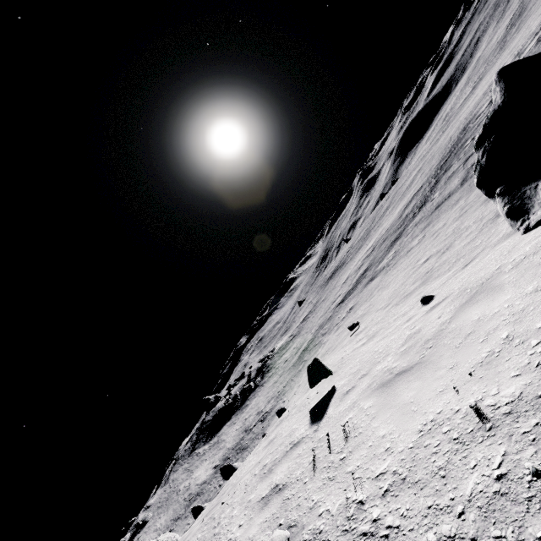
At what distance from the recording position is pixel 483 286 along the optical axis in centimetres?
414

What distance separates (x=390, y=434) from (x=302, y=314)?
48.3 m

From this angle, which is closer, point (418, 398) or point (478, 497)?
point (478, 497)

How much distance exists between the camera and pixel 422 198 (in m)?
20.2

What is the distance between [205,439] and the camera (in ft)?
118

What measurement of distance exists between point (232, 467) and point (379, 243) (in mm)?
21704

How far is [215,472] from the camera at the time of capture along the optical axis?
23.7 m

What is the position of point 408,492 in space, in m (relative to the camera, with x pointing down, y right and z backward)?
(1.72, 1.07, -2.09)

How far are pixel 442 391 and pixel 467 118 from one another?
27547 millimetres

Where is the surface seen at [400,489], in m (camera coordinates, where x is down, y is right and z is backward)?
(1.76, 1.05, -2.18)

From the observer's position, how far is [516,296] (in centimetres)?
322

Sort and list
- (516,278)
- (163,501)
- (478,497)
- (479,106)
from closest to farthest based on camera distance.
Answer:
(478,497) → (516,278) → (479,106) → (163,501)

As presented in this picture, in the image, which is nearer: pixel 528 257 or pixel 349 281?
pixel 528 257

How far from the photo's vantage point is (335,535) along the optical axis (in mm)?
2303

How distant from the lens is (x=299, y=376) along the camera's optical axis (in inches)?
773

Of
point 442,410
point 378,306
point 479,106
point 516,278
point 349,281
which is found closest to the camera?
point 442,410

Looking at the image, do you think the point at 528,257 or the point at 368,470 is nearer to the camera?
the point at 368,470

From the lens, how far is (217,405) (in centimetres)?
4434

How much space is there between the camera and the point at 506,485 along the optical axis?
62.6 inches

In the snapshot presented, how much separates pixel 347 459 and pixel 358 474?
0.44 metres

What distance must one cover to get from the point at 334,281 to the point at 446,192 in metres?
24.1

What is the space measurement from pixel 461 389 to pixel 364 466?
1256 mm

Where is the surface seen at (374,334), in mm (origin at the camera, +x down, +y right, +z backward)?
(1876, 3069, -7953)
